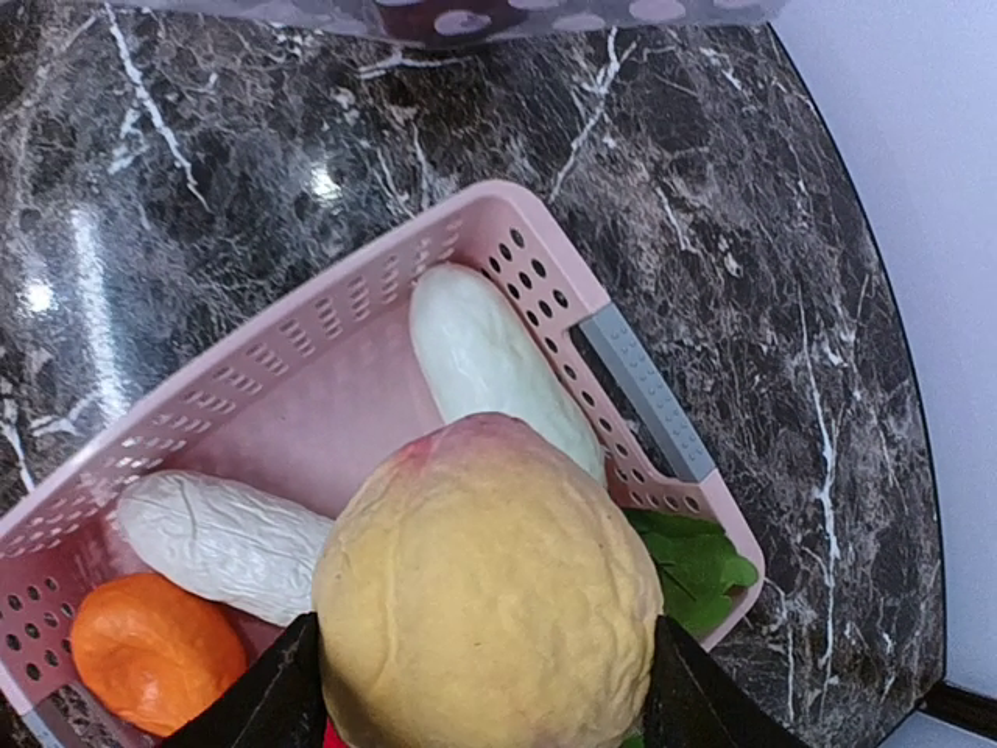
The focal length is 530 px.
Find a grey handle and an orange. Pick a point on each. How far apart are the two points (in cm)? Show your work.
Grey handle: pixel (611, 335), depth: about 19.6 cm
Orange: pixel (158, 650), depth: about 16.8 cm
Gap across the image: about 21.9 cm
Depth gap = 19.6 - 16.8 = 2.8 cm
Straight-line distance = sqrt(gap across the image^2 + depth gap^2) = sqrt(21.9^2 + 2.8^2) = 22.1 cm
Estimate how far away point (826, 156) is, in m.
0.35
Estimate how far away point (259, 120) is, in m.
0.26
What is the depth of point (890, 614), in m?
0.32
